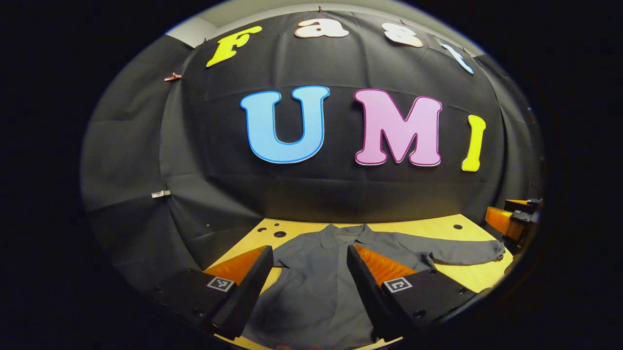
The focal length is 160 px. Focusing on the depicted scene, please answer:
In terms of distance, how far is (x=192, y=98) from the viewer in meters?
0.513

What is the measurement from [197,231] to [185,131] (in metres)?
0.585

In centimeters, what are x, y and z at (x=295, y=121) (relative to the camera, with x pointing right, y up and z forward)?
(-5.5, 22.9, 51.2)

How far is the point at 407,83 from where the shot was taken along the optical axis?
36.1cm

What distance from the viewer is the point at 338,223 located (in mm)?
683

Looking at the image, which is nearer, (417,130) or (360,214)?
(417,130)

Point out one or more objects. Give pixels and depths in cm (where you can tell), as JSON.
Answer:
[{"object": "black cloth wall", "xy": [340, 194], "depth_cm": 60.7}, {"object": "grey long-sleeved shirt", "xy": [317, 282], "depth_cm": 33.2}, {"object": "wooden table", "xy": [467, 275]}]

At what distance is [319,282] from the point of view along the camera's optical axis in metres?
0.332

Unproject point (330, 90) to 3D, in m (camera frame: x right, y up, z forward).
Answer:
(0.065, 0.340, 0.445)

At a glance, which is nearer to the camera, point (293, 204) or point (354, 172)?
point (354, 172)

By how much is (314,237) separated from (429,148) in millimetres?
596

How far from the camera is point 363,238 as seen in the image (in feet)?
1.703

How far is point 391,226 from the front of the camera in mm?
610

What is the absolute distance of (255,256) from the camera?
120 mm

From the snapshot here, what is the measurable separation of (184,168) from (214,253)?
20.98 inches

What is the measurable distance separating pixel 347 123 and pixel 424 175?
0.387 meters

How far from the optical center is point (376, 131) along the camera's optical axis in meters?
0.469
